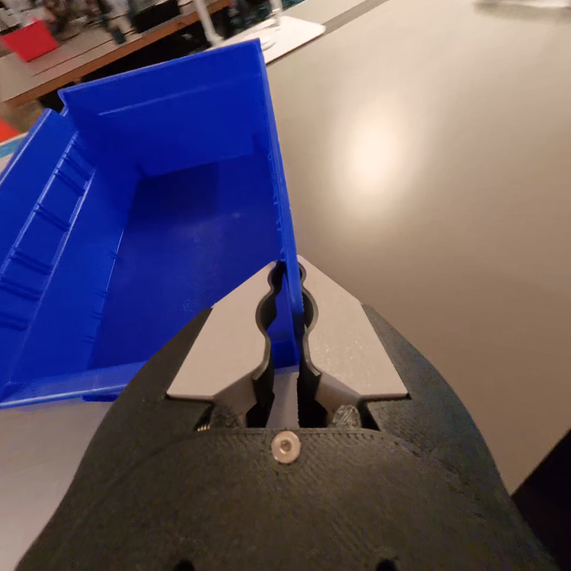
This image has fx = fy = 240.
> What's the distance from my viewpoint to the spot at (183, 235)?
0.266 meters
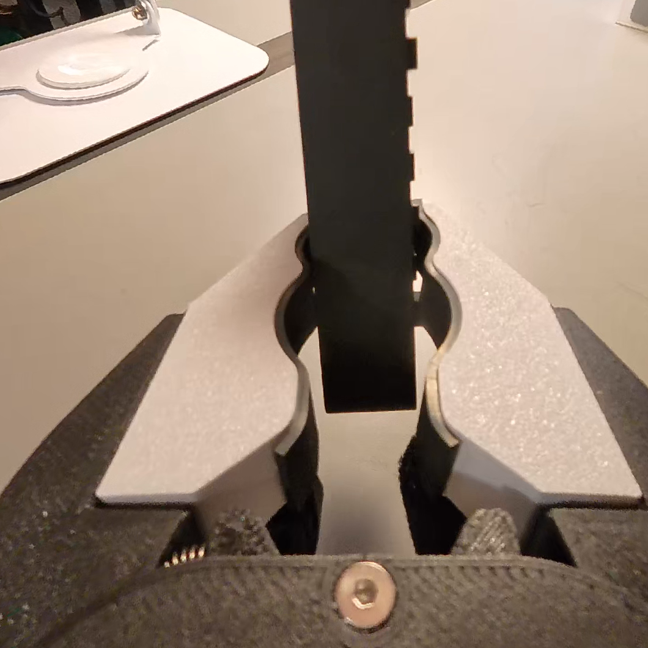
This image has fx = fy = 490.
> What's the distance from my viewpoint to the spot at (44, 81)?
0.334 meters
